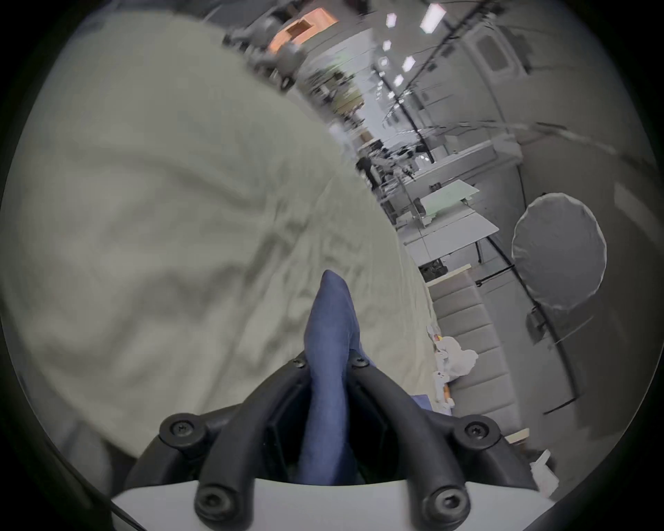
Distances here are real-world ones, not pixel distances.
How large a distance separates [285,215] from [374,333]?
0.820 ft

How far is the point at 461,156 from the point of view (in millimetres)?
4325

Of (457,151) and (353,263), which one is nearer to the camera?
(353,263)

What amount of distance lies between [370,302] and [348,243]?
0.410 ft

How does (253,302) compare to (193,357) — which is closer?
(193,357)

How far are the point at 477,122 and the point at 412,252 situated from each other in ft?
19.369

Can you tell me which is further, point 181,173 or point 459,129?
point 459,129

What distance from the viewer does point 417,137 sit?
5608 mm

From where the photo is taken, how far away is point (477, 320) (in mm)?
916

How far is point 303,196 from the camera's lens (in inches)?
12.18

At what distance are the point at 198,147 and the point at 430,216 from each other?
409.9 centimetres

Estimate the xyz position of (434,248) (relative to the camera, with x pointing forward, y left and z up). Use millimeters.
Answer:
(2971, -1694, 290)

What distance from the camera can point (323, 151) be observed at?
538 mm

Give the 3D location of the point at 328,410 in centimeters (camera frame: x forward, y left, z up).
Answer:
(6.9, 0.2, -6.2)

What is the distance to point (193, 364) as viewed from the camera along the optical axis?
0.314 ft

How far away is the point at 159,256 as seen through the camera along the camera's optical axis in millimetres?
100

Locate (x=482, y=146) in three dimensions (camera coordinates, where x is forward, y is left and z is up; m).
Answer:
(3.978, -4.459, 3.551)

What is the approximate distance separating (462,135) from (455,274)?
22.919 ft

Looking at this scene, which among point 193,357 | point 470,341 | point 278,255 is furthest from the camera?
point 470,341

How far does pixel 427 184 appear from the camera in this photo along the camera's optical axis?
4966 millimetres

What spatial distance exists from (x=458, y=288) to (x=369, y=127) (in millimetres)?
6641

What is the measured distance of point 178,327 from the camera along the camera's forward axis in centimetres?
9.8

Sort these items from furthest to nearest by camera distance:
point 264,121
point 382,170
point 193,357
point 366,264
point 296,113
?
1. point 382,170
2. point 296,113
3. point 366,264
4. point 264,121
5. point 193,357
